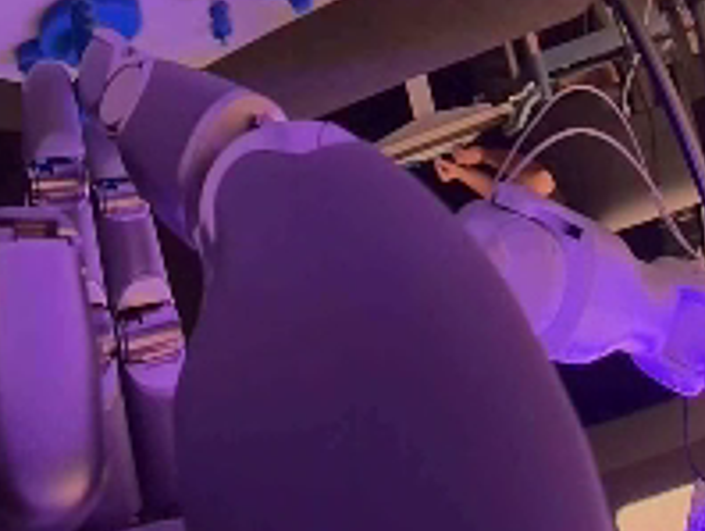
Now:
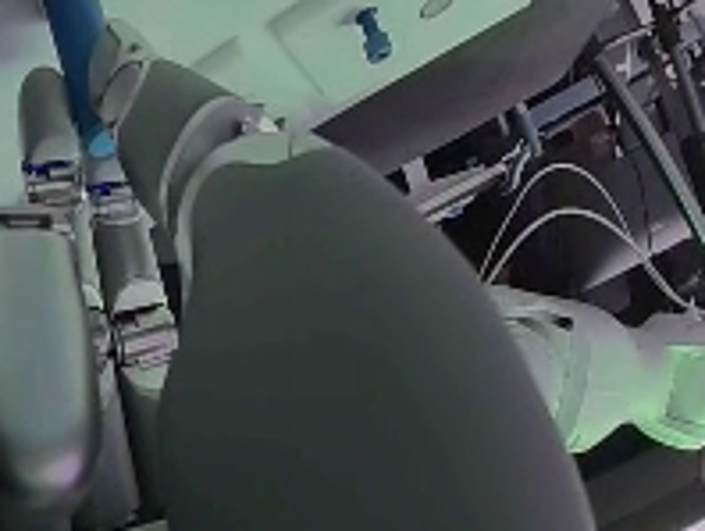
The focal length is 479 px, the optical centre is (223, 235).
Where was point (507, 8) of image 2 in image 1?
out of view
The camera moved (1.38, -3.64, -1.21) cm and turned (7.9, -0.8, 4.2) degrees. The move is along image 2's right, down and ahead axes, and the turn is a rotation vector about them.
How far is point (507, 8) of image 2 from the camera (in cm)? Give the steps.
In image 1: out of view, so can't triangulate
Estimated depth ~ 29.3 cm
